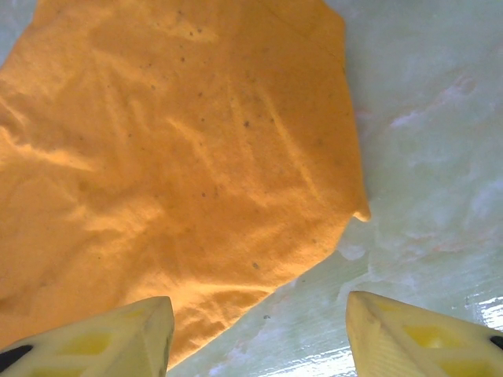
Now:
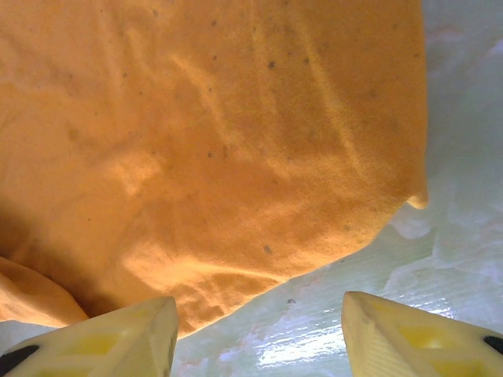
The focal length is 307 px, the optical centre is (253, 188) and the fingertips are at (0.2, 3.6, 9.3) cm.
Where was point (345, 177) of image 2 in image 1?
[309, 203]
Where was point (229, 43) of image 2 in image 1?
[213, 109]
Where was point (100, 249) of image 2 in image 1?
[111, 283]
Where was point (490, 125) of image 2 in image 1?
[396, 175]
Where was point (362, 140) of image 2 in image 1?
[317, 175]
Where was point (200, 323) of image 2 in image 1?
[204, 339]
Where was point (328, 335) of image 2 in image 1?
[298, 343]
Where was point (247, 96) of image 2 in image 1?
[231, 148]
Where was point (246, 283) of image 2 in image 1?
[241, 298]
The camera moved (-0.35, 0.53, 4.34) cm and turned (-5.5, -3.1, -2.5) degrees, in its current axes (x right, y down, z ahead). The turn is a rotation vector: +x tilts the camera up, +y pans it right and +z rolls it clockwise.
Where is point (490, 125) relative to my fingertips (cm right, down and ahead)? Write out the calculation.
In image 1: (396, 175)
Lens distortion: small
Corrected for the turn = (396, 175) rotated by (5.5, 3.1, 2.5) degrees = (419, 151)
Parallax in x = 419 - 490 = -71 px
Pixels from centre = 419 - 253 = 166 px
Depth = (focal length × move right - pixels from centre × move ahead) / parallax = (307 × (-0.35) - 166 × 4.34) / (-71) = (-107.45 - 720.44) / (-71) = -827.89 / (-71) = 11.7 cm
Right of the camera = (x - centre x) × depth / focal length = (490 - 253) × 11.7 / 307 = 9.0 cm
Down from the camera = (y - centre y) × depth / focal length = (125 - 188) × 11.7 / 307 = -2.4 cm
Offset = (right, down, depth) - fingertips = (9.0, -2.4, 11.7) - (0.2, 3.6, 9.3) = (8.8, -6.0, 2.4) cm
Between the fingers? no
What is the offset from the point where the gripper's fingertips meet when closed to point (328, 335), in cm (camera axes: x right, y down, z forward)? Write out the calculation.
In image 1: (298, 343)
Lens distortion: small
Corrected for the turn = (298, 343) rotated by (5.5, 3.1, 2.5) degrees = (307, 311)
Parallax in y = 311 - 335 = -24 px
Pixels from centre = 311 - 188 = 123 px
Depth = (focal length × move down - pixels from centre × move ahead) / parallax = (307 × 0.53 - 123 × 4.34) / (-24) = (162.71 - 533.82) / (-24) = -371.11 / (-24) = 15.5 cm
Right of the camera = (x - centre x) × depth / focal length = (328 - 253) × 15.5 / 307 = 3.8 cm
Down from the camera = (y - centre y) × depth / focal length = (335 - 188) × 15.5 / 307 = 7.4 cm
Offset = (right, down, depth) - fingertips = (3.8, 7.4, 15.5) - (0.2, 3.6, 9.3) = (3.6, 3.8, 6.2) cm
Between the fingers? no
